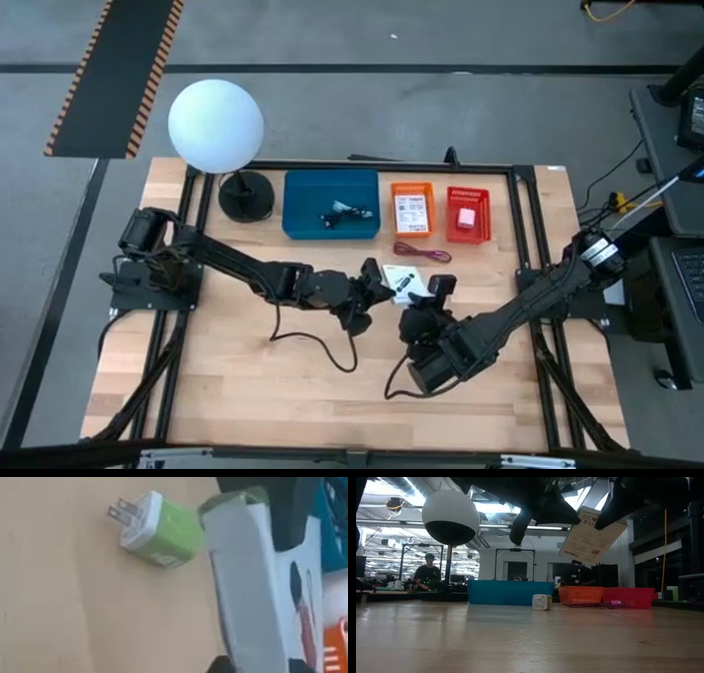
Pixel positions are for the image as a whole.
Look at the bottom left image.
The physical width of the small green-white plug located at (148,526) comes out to 4 centimeters.
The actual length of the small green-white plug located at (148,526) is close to 6 centimeters.
